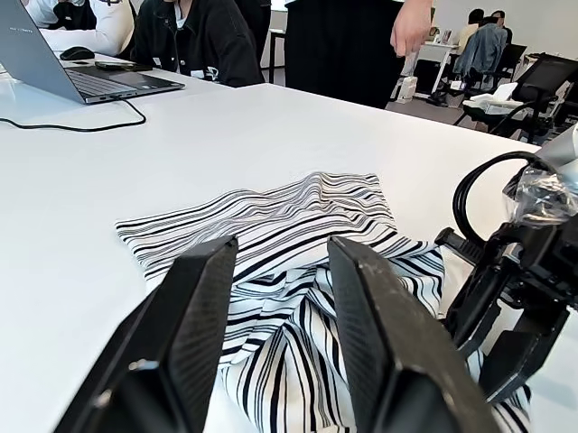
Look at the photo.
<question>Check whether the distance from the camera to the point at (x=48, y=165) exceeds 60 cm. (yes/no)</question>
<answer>No</answer>
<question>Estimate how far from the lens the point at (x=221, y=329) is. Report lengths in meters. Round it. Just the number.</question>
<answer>0.08</answer>
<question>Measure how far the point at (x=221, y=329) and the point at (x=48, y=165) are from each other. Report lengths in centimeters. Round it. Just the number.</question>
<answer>37</answer>
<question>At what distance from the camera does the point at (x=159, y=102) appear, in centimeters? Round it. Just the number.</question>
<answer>55</answer>
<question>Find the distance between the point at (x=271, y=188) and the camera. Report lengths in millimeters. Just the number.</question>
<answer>323</answer>
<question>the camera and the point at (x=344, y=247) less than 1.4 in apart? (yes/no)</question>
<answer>No</answer>
